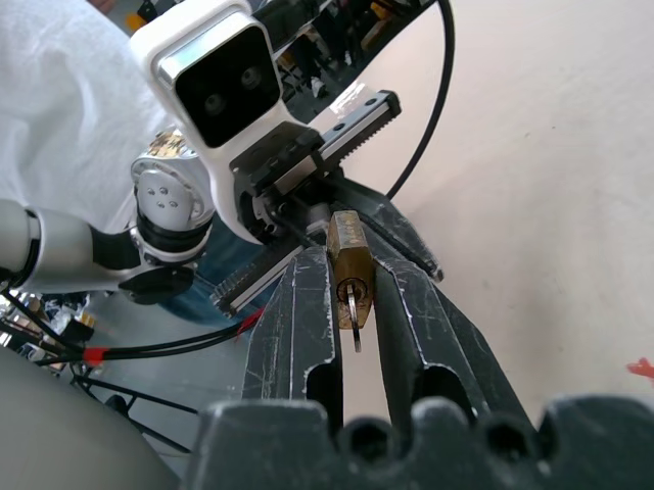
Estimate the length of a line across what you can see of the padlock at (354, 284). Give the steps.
True size: about 3.2 cm
Edges: (343, 210), (362, 328)
Apparent size = sqrt((362 - 343)^2 + (328 - 210)^2) = 120 px
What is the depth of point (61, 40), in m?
0.46
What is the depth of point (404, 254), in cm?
13.7
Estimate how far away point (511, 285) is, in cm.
22.0
